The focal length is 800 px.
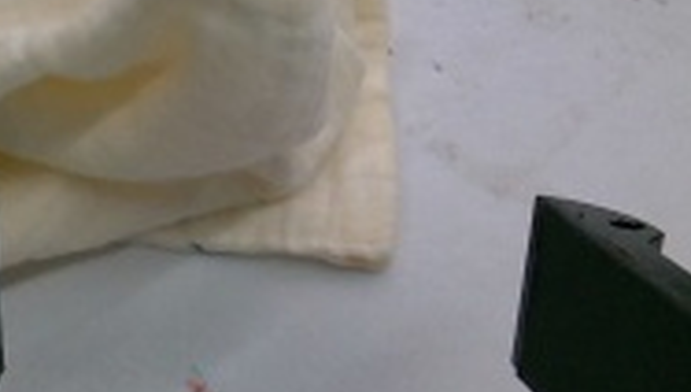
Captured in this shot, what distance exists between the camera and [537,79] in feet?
0.776

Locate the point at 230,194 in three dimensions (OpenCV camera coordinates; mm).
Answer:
(-27, 0, 184)

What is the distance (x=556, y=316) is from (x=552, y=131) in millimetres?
130

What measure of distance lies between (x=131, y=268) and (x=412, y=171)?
0.075 meters

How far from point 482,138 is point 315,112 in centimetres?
7.2

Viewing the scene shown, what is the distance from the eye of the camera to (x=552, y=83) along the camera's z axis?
9.31 inches

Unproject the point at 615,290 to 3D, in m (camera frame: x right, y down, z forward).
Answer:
(0.028, 0.010, 0.092)

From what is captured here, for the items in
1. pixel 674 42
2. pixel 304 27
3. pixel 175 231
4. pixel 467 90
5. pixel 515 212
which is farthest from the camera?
pixel 674 42

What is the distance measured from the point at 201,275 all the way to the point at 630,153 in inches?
4.55

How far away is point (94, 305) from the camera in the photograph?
0.169 metres

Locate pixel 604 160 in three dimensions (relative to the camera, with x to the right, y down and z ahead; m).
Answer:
(0.063, -0.009, 0.219)

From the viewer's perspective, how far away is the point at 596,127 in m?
0.227

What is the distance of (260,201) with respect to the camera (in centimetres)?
19.1

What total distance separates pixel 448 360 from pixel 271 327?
0.123 feet

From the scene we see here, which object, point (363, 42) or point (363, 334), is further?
point (363, 42)

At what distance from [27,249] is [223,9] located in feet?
0.233

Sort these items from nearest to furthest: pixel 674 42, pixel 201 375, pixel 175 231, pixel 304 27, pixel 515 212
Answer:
pixel 304 27 → pixel 201 375 → pixel 175 231 → pixel 515 212 → pixel 674 42

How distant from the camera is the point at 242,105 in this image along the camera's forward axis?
0.484 feet

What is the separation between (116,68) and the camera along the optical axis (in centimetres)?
14.1

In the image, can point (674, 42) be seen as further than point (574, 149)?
Yes

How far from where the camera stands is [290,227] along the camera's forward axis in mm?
190

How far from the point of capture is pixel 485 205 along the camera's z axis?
204 millimetres

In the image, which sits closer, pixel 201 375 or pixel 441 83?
pixel 201 375
